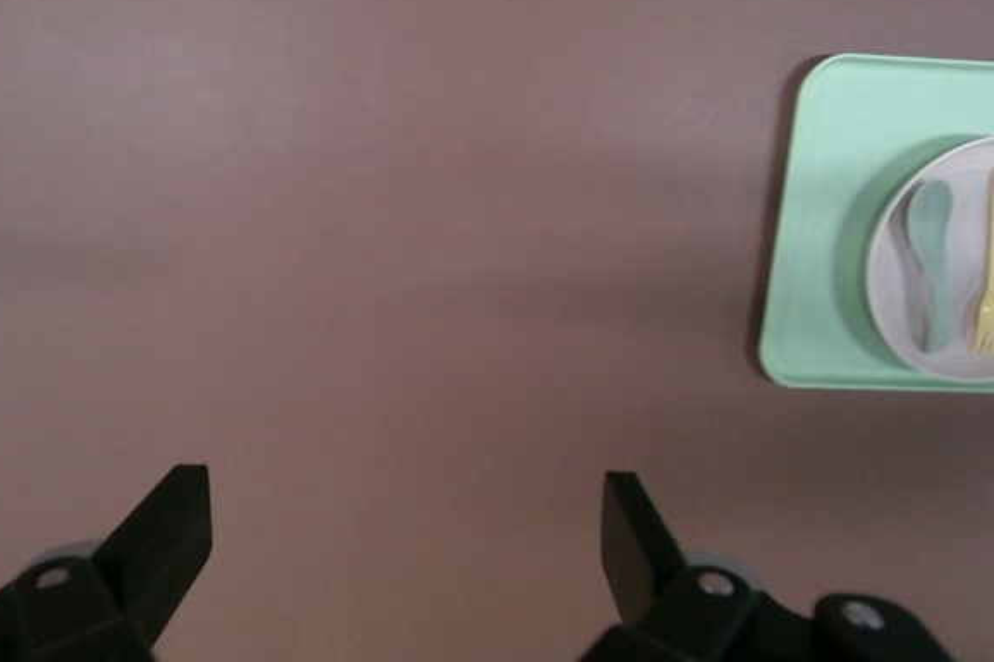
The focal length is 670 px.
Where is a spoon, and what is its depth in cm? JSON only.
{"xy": [931, 205], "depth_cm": 52.0}
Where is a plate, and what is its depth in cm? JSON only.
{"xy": [896, 284], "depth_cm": 53.4}
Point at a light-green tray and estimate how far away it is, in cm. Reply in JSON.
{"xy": [877, 116], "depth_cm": 51.4}
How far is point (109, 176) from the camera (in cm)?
49.5
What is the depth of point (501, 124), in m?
0.502
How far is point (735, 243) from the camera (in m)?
0.529
